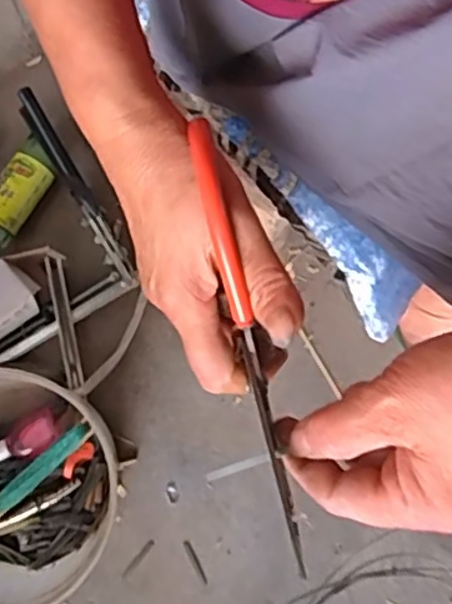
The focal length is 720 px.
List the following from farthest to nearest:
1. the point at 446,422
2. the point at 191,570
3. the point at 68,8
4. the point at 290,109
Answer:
the point at 191,570 > the point at 290,109 > the point at 68,8 > the point at 446,422

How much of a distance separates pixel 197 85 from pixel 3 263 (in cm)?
24.2

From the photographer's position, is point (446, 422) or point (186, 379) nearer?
point (446, 422)

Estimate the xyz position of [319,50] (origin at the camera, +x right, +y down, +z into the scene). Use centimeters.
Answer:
(4.2, -11.4, 32.3)

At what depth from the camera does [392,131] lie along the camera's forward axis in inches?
12.98

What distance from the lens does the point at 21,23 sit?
0.647 meters

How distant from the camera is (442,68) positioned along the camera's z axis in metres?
0.305

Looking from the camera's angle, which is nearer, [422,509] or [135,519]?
[422,509]

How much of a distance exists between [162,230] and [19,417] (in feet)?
1.094

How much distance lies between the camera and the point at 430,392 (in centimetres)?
26.3

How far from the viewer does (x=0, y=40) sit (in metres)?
0.646

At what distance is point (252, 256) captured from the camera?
30.1cm

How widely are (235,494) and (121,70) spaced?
0.384 metres

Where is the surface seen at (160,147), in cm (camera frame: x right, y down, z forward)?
(-2.8, -6.7, 30.8)

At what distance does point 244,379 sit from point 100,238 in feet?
0.973

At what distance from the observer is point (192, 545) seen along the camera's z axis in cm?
58.1

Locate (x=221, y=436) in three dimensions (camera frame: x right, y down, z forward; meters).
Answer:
(-0.004, 0.111, 0.602)

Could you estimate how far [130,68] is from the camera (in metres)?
0.311

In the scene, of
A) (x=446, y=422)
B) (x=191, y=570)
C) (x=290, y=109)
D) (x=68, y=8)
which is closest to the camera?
(x=446, y=422)

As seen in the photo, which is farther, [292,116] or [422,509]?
[292,116]

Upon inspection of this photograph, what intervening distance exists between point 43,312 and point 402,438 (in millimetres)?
392

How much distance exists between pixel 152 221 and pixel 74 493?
1.054 ft

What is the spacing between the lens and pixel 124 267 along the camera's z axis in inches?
23.70
